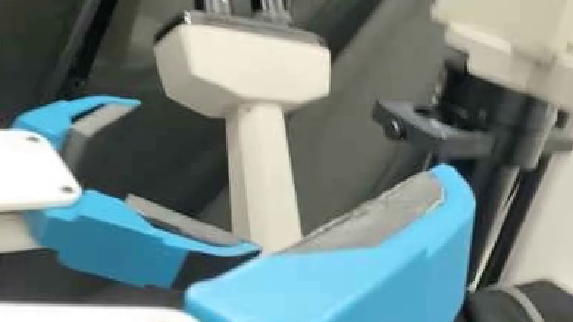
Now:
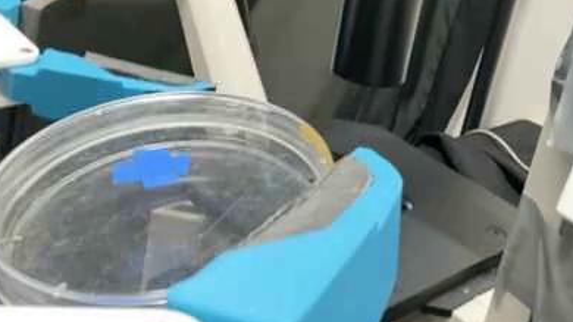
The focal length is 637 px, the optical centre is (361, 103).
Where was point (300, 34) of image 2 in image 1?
[328, 154]
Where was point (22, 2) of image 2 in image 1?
[71, 125]
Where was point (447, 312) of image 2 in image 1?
out of view
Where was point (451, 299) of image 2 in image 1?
out of view
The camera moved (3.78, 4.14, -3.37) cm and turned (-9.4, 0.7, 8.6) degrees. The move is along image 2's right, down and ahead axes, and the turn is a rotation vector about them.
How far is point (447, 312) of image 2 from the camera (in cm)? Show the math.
Match in image 1: out of view, so can't triangulate
Estimated depth ≈ 33.4 cm
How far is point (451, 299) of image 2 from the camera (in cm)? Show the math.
Match in image 1: out of view, so can't triangulate
Estimated depth ≈ 34.0 cm
